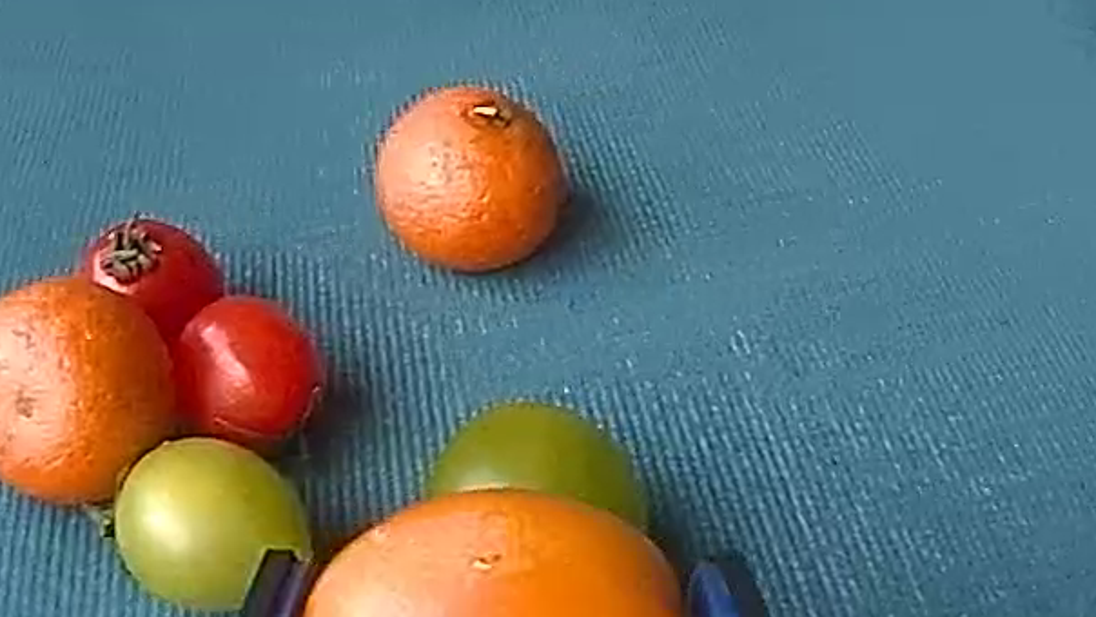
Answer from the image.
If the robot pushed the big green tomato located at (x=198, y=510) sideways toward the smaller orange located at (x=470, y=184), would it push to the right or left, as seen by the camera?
right
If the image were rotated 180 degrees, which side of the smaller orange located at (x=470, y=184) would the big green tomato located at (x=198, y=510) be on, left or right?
right
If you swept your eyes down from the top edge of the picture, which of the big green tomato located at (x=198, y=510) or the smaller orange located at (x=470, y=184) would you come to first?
the smaller orange
